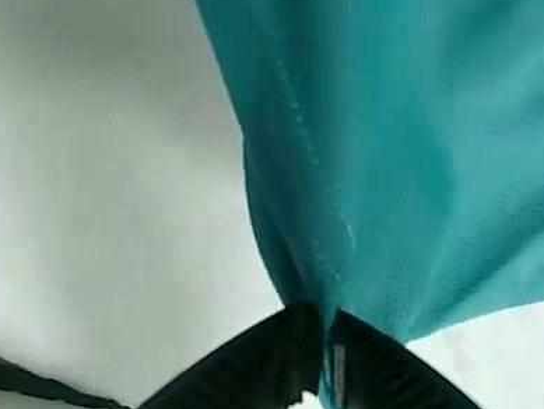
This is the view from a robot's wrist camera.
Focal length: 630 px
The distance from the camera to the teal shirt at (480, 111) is 5.9 inches.
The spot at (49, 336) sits 8.4 inches from the camera.
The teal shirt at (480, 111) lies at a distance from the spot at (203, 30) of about 2.7 inches.
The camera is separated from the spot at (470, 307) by 6.6 inches.
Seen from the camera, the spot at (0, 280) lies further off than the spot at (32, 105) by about 1.2 inches.
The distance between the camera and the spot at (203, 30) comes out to 6.2 inches.
